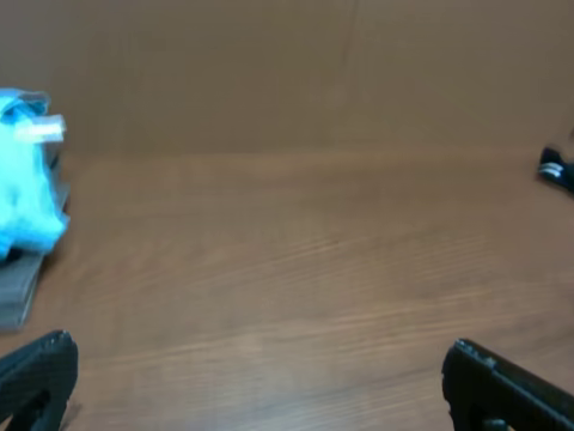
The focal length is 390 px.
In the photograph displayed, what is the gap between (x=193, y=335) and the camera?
0.357m

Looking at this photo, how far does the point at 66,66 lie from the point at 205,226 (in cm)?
28.7

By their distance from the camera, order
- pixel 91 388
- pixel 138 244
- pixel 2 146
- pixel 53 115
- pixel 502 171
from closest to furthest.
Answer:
pixel 91 388 < pixel 2 146 < pixel 138 244 < pixel 53 115 < pixel 502 171

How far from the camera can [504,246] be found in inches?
22.10

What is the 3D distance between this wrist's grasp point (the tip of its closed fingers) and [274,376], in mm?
265

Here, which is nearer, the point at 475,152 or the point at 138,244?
the point at 138,244

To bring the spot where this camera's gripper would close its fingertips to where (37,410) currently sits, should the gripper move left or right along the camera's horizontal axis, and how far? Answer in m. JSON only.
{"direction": "left", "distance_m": 0.046}

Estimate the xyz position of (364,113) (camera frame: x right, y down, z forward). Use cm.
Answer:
(14.0, -18.7, 71.9)

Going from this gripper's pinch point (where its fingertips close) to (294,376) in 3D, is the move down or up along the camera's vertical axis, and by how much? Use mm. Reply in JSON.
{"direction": "down", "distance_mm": 107}

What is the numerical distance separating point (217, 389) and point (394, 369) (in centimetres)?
16.4

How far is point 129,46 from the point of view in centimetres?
51.4

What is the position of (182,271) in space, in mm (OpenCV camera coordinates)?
(-116, 61, 423)

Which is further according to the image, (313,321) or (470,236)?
(470,236)

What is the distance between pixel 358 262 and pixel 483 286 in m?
0.154

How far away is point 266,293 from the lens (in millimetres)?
416

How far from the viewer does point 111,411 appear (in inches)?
11.39

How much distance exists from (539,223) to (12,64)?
2.604 feet

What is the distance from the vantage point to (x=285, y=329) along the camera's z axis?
0.381 meters

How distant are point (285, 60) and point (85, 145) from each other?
0.334m

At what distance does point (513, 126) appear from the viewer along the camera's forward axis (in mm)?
878

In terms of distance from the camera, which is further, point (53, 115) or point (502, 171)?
point (502, 171)

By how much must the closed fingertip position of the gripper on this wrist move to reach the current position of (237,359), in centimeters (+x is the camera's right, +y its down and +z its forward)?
(-3.8, 9.5, 25.0)

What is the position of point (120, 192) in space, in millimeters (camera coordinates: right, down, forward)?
(-232, -33, 527)

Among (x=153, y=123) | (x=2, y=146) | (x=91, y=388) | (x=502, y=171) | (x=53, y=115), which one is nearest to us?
(x=91, y=388)

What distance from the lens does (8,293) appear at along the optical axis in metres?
0.322

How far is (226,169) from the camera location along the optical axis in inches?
24.46

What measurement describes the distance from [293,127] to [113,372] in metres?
0.492
